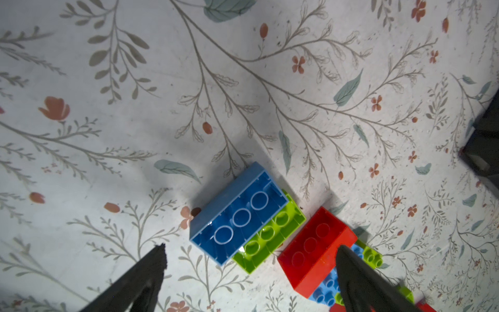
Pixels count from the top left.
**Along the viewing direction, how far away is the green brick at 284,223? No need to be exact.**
0.14 m

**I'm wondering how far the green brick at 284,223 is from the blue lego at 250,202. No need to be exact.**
0.04 m

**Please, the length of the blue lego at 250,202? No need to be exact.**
0.06 m

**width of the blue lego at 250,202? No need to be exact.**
0.04 m

